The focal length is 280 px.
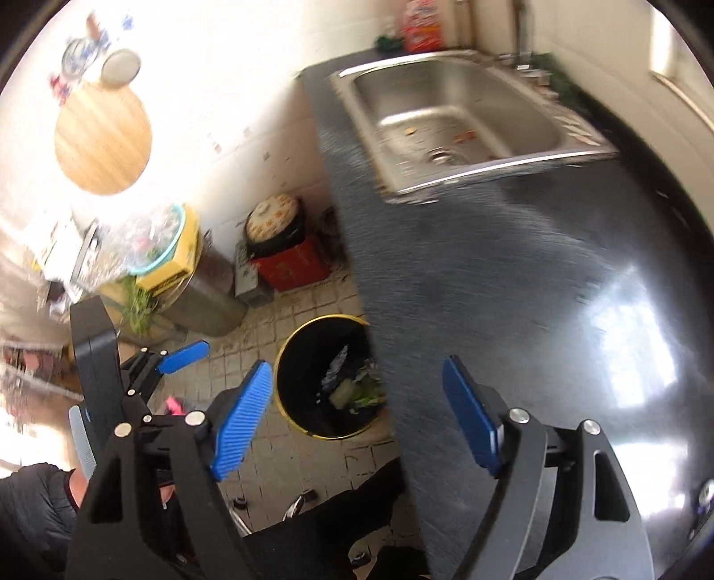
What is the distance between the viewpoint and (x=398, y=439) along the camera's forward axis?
0.621 feet

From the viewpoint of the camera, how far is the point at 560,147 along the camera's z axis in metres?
0.275

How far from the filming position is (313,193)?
1072 millimetres

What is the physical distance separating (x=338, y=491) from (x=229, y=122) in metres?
1.327

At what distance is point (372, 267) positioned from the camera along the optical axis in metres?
0.258

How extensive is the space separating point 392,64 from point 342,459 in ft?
3.926

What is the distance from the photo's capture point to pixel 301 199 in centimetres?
106.0

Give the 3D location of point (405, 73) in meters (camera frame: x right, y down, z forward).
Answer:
(0.112, -0.527, 0.496)

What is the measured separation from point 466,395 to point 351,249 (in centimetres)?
20.5

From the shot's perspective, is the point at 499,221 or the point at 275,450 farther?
the point at 275,450

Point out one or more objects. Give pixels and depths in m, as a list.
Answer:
- bin (286, 357): 0.543 m
- metal drum (205, 295): 0.970 m
- dark countertop (513, 290): 0.214 m
- steel sink (451, 121): 0.578 m
- pot (272, 220): 0.925 m

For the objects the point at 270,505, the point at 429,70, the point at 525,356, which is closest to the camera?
the point at 525,356

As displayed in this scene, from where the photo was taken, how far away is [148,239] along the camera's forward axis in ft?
2.374

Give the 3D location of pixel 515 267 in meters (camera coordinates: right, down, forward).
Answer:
(0.143, -0.023, 0.222)

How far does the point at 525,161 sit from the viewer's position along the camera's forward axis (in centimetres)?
25.9

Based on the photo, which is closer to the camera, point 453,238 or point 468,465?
point 468,465

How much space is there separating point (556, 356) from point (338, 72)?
26.83 inches

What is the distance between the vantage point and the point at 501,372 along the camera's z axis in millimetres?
190
